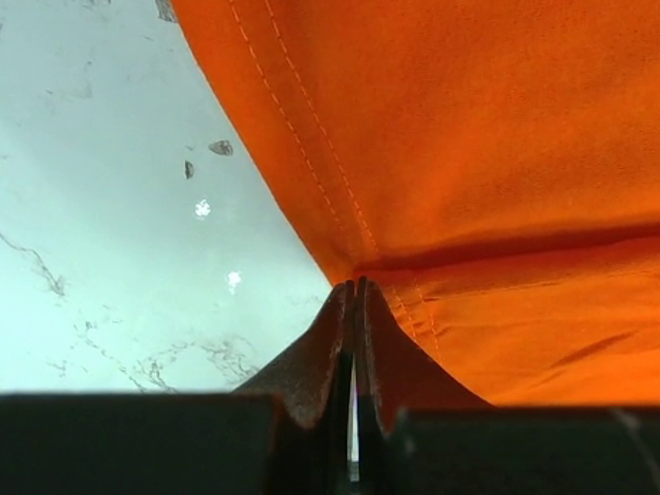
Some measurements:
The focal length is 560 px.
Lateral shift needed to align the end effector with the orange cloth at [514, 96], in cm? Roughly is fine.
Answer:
My estimate is 3 centimetres right.
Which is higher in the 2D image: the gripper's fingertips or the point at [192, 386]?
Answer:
The gripper's fingertips are higher in the 2D image.
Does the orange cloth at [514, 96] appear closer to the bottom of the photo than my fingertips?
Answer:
No.
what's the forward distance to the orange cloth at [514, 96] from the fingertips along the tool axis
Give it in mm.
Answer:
Roughly 14 millimetres.
